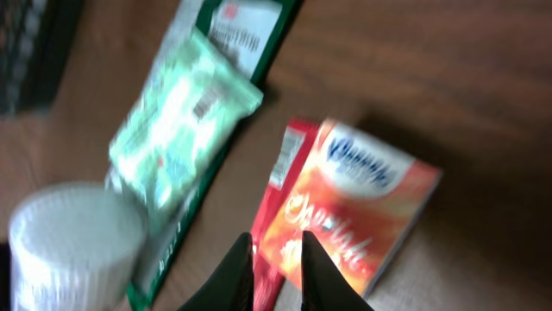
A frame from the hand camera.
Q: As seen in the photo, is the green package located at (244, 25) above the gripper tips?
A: yes
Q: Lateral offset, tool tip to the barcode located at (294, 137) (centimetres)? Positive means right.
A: 1.2
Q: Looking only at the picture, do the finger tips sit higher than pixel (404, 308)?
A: yes
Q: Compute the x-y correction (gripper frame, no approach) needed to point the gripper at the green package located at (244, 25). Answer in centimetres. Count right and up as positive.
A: -2.1, 7.2
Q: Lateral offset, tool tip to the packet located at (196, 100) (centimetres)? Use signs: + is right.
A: -5.2
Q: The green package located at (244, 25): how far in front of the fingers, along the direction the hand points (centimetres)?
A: 14.5
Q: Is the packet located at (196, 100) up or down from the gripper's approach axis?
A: up
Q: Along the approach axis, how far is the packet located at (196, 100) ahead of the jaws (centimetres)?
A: 11.3
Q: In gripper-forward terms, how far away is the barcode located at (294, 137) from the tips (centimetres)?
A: 8.6
